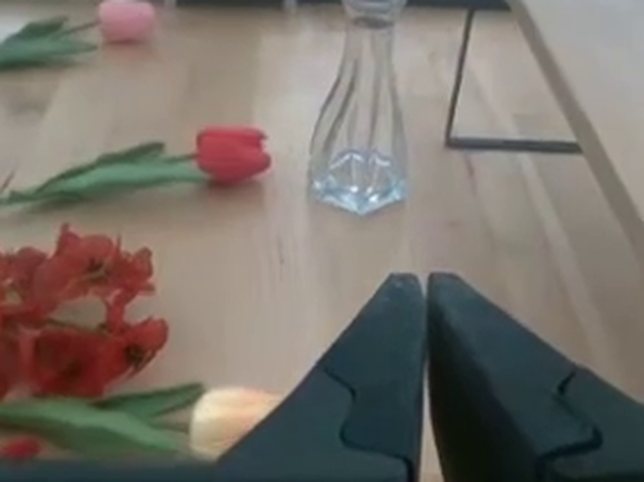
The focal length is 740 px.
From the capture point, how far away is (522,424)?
64mm

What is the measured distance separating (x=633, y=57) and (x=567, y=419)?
10.67 inches

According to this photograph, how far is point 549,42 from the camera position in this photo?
0.302 meters

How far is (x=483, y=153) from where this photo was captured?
1.640 feet

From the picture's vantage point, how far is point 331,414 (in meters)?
0.065

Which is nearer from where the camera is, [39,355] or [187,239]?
[39,355]

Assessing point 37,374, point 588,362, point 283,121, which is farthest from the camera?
point 283,121

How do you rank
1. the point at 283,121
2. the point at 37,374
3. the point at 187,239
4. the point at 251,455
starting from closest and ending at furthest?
the point at 251,455 < the point at 37,374 < the point at 187,239 < the point at 283,121

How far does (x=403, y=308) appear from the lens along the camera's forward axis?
8.9 cm

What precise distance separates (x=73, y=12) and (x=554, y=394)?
644 mm

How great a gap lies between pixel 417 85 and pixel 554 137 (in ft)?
0.374

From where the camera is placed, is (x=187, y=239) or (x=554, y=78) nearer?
(x=554, y=78)

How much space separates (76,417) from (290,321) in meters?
0.111

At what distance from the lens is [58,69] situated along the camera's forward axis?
1.826 feet

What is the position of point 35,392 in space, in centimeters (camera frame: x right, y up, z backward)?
(-12.0, -6.3, -31.9)

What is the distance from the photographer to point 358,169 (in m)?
0.455

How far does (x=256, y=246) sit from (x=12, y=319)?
136 mm

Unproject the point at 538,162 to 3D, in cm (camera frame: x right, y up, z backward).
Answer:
(14.7, 5.4, -49.3)

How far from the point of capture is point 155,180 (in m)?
0.442

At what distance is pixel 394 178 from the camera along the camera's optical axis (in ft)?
1.501

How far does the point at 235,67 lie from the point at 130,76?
0.261ft

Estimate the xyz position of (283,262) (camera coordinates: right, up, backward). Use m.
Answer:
(-0.021, -0.011, -0.407)
